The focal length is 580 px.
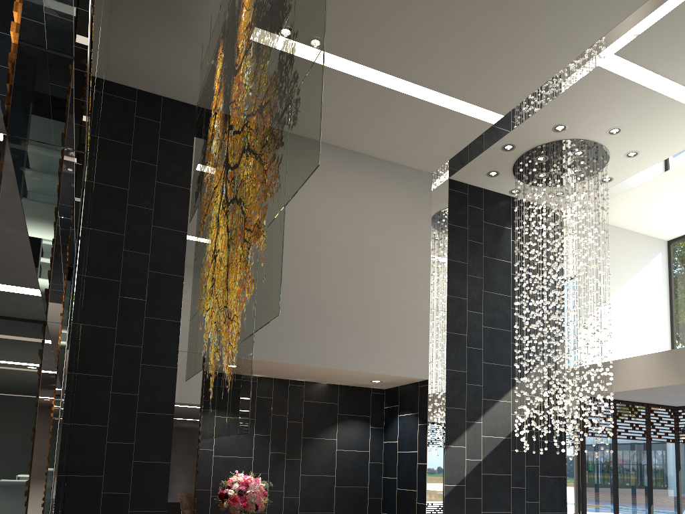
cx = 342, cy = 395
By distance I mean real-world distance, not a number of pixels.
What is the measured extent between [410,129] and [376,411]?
13.7ft

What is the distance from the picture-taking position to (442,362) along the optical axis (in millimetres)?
8423

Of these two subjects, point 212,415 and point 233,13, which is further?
point 233,13

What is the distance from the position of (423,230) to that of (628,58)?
3.22 metres

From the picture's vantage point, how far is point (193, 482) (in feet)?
22.2

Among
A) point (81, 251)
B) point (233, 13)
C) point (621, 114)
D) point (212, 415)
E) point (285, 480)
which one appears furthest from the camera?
point (285, 480)

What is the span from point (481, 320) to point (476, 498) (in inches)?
106

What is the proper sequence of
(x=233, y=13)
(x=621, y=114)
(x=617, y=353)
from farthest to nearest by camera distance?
(x=617, y=353) > (x=621, y=114) > (x=233, y=13)

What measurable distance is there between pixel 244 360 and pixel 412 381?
543 centimetres

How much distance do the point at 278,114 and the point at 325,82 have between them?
4135 millimetres

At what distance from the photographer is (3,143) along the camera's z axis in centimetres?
237

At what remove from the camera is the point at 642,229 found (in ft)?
34.1

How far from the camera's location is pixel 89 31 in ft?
5.87

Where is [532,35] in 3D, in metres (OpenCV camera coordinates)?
(1.94, -3.68, 5.89)

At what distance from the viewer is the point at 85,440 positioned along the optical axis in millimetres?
6338

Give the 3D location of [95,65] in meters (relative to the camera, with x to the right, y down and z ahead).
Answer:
(-1.03, -1.38, 2.41)

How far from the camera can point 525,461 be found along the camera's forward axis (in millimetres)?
8891

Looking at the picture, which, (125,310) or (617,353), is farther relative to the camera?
(617,353)

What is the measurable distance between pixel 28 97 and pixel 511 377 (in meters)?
7.83

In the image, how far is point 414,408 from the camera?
8572mm

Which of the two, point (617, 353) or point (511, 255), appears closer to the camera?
point (511, 255)

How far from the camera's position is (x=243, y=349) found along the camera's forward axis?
343cm

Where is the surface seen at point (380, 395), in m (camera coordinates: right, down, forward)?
(0.63, -0.01, 9.42)
